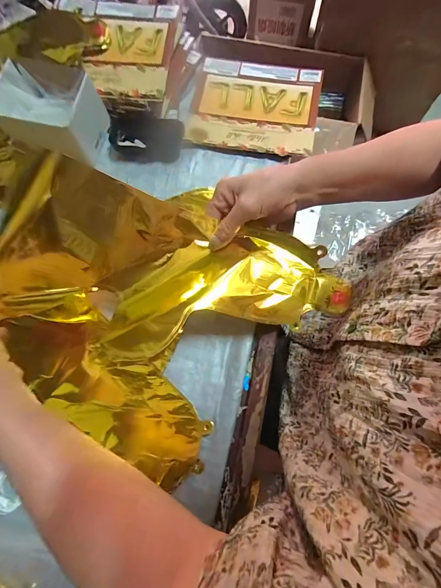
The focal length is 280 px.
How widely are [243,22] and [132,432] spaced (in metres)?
1.776

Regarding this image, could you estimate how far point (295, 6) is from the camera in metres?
1.097

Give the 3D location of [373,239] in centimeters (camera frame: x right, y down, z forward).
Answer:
(21.4, -7.6, 38.6)

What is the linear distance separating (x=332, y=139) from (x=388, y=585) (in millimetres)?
1081

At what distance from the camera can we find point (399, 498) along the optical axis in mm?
159

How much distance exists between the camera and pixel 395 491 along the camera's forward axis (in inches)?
6.43

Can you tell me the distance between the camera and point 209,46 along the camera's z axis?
1.022 meters

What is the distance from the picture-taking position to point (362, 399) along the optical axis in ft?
0.737

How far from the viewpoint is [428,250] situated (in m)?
0.245

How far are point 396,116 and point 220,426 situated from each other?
148.0 centimetres

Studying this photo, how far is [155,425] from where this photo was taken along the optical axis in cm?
33.6

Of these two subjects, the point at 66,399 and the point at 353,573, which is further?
the point at 66,399

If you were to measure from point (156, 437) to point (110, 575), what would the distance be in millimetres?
145

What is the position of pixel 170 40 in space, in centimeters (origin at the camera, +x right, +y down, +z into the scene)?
(-7.7, -39.1, 42.5)

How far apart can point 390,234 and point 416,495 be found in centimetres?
29.5

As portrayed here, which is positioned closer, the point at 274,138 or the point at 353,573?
the point at 353,573

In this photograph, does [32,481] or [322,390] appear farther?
[322,390]

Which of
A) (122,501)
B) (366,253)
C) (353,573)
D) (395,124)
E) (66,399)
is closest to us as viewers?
(353,573)

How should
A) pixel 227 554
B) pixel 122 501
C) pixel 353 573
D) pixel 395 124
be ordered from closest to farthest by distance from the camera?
1. pixel 353 573
2. pixel 227 554
3. pixel 122 501
4. pixel 395 124

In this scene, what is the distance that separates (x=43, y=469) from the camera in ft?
0.702

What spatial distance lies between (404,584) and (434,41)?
142.5 cm

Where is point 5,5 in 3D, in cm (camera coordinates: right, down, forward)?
(-35.6, -47.9, 45.6)

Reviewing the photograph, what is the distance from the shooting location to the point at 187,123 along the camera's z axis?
0.425 meters
